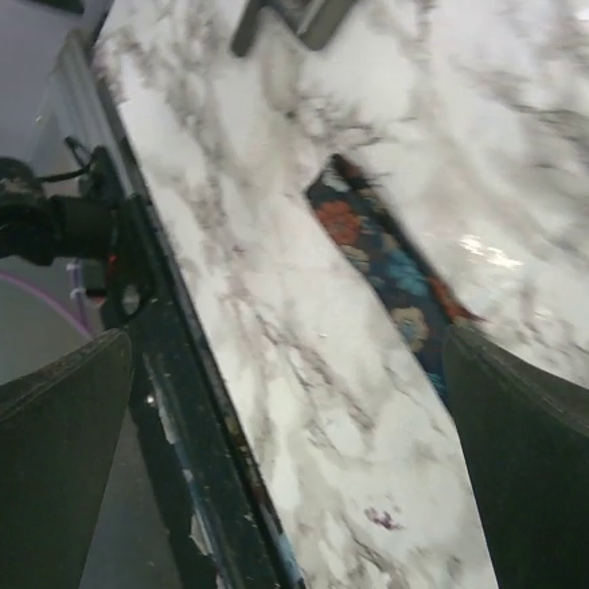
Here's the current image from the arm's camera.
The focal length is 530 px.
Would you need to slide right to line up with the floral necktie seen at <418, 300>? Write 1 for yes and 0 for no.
1
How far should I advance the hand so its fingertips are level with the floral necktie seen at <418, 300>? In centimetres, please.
roughly 9.2 centimetres
